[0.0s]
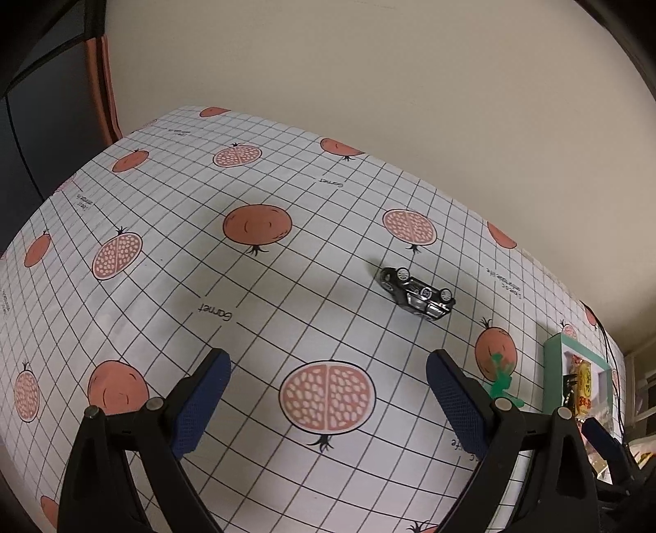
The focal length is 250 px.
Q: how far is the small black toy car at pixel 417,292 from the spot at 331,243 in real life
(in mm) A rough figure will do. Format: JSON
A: {"result_mm": 100}
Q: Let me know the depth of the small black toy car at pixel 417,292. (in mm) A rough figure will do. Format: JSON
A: {"result_mm": 203}
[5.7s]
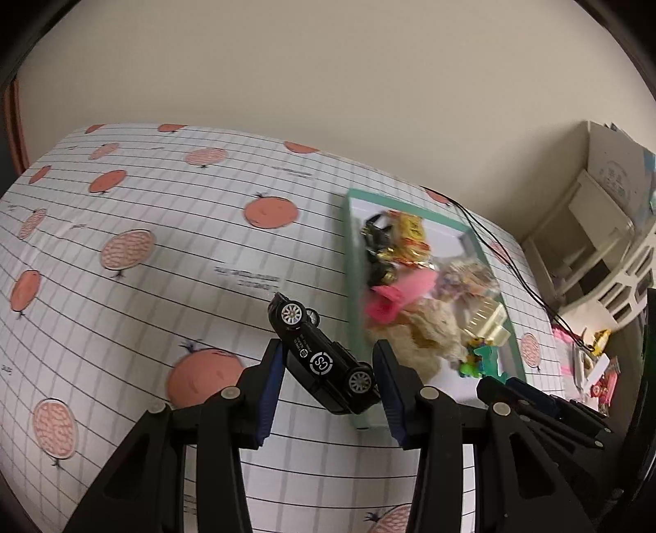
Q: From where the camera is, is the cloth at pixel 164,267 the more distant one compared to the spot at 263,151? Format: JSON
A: {"result": false}
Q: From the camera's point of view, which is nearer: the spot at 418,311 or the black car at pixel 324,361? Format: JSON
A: {"result": "black car at pixel 324,361"}
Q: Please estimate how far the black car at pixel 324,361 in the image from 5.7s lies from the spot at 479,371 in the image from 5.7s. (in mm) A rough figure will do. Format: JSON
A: {"result_mm": 212}
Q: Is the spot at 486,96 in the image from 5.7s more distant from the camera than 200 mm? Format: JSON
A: {"result": true}
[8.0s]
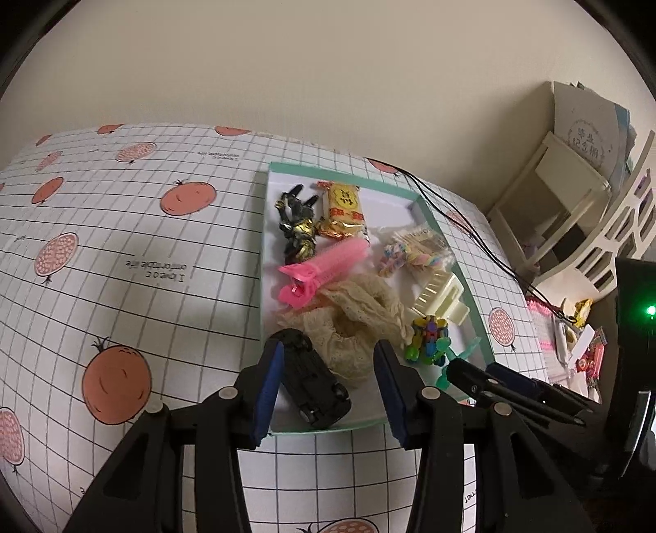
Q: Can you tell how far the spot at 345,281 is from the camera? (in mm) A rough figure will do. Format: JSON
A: {"result_mm": 207}
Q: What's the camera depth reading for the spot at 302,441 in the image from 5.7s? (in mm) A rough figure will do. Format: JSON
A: {"result_mm": 170}
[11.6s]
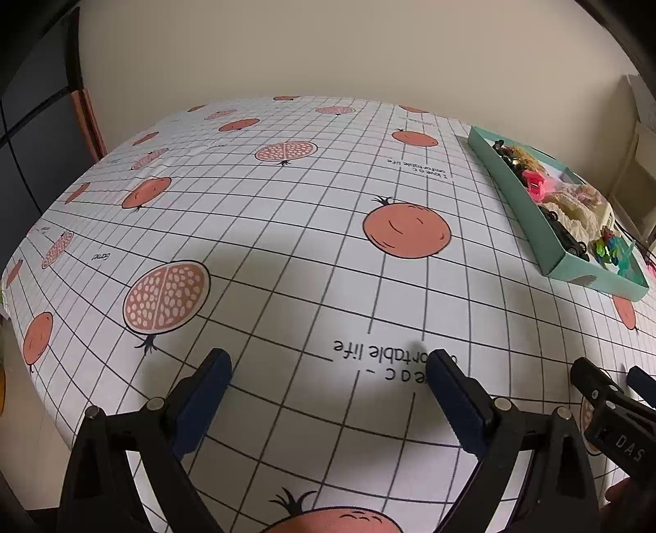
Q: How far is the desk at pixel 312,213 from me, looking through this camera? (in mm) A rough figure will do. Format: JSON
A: {"result_mm": 188}
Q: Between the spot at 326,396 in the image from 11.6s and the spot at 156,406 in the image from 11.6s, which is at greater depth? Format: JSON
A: {"result": "spot at 326,396 in the image from 11.6s"}
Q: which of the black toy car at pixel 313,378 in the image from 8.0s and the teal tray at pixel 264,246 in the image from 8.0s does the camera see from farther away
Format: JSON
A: {"result": "teal tray"}
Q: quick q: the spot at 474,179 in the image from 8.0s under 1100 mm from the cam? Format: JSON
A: {"result": true}
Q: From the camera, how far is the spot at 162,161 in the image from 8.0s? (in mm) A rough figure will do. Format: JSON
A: {"result_mm": 277}
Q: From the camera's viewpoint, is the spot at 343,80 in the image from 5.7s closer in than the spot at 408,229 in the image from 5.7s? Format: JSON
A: {"result": false}
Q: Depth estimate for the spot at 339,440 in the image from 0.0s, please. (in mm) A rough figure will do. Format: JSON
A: {"result_mm": 158}
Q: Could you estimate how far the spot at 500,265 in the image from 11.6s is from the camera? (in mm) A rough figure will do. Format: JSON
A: {"result_mm": 156}
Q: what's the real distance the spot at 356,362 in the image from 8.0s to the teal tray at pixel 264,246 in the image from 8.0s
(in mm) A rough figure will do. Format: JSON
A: {"result_mm": 142}
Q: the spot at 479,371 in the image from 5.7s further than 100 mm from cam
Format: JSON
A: {"result": true}
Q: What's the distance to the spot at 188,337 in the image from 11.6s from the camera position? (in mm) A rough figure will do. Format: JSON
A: {"result_mm": 124}
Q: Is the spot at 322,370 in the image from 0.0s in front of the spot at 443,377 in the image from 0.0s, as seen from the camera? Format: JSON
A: {"result": false}
